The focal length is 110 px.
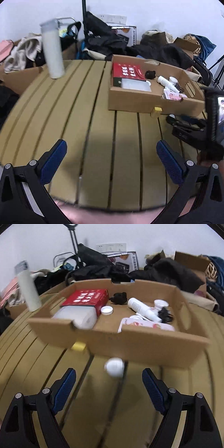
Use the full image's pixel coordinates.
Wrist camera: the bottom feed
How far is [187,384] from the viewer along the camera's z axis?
125 millimetres

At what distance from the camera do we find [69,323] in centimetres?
13.5

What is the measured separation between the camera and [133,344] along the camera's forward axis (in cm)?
13.4

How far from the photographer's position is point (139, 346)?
13.4 cm

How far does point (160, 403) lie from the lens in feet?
0.205

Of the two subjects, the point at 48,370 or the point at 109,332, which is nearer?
the point at 109,332

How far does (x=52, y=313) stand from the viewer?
308 mm

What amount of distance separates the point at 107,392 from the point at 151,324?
0.136 meters

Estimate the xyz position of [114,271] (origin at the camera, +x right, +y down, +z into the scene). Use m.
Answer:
(0.014, -0.322, 0.458)

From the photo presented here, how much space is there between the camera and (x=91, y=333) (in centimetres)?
13.8

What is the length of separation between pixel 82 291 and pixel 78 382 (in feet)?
0.868

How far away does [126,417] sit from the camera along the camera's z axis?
0.350ft

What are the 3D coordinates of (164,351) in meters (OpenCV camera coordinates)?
(0.071, 0.020, 0.129)

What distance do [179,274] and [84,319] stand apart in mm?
365

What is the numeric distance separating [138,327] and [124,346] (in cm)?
3.5

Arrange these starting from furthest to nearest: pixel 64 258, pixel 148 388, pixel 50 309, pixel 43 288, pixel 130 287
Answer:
pixel 64 258 → pixel 43 288 → pixel 130 287 → pixel 50 309 → pixel 148 388

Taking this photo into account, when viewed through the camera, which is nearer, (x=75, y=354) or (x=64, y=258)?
(x=75, y=354)

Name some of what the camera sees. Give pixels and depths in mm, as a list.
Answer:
- white cap [106, 310]: 258 mm
- yellow block [78, 346]: 154 mm
- slatted wooden table [24, 354]: 192 mm
- white bottle [142, 308]: 231 mm
- red book [85, 297]: 268 mm
- shallow cardboard box [145, 343]: 127 mm
